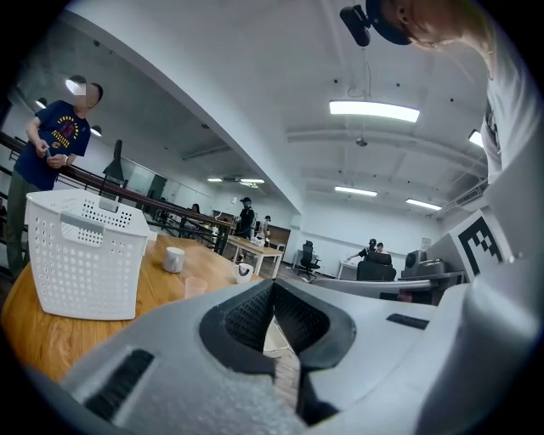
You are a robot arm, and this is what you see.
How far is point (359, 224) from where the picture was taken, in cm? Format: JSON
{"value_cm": 415.8}
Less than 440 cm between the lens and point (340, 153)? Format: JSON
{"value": true}
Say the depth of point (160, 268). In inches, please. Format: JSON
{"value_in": 16.1}
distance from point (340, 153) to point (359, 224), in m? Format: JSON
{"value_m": 2.741}
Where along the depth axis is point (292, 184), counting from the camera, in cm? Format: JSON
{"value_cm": 387.2}
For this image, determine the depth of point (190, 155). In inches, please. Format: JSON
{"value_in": 194.3}
